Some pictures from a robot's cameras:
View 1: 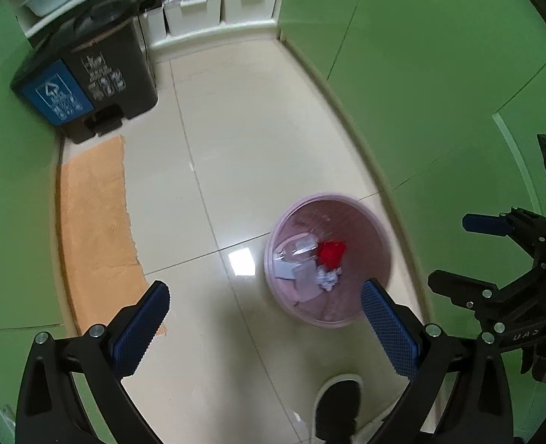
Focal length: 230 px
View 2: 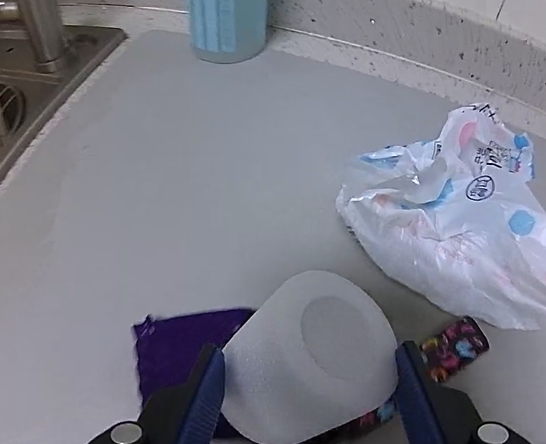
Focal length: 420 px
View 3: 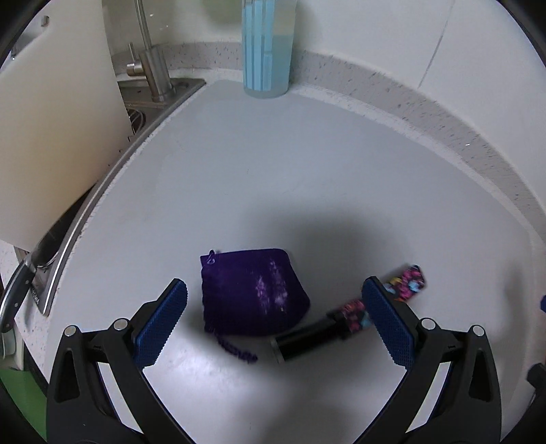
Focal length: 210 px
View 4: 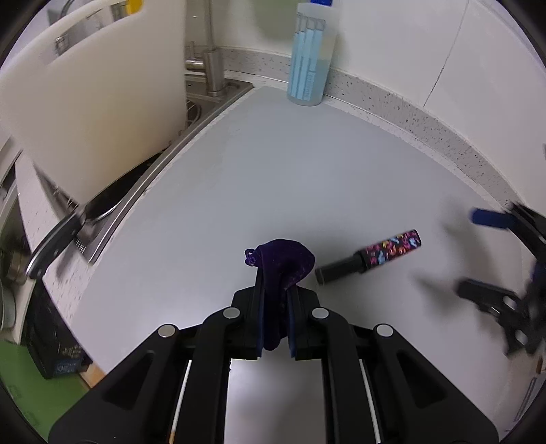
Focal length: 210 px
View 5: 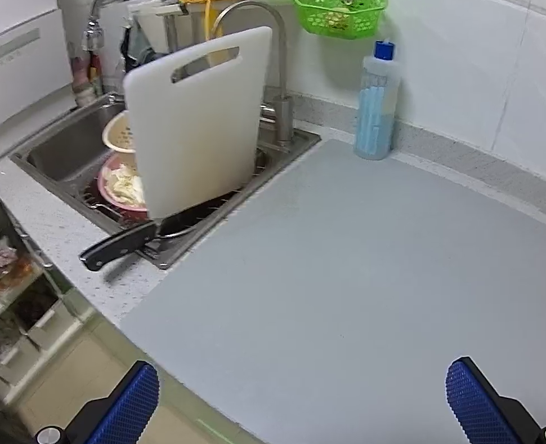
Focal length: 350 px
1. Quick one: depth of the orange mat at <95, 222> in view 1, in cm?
49.0 centimetres
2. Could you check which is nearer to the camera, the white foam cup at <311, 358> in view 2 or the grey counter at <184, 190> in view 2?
the white foam cup
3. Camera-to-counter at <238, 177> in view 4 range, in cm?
24.0 centimetres
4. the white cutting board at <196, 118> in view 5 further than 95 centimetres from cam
no
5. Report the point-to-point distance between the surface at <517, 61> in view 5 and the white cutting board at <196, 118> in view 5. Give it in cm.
48.8 centimetres
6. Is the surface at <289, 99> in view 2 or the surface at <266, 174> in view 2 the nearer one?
the surface at <266, 174> in view 2
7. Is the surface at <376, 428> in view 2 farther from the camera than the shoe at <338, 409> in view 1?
no
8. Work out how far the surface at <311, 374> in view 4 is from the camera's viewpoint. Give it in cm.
15.0 centimetres
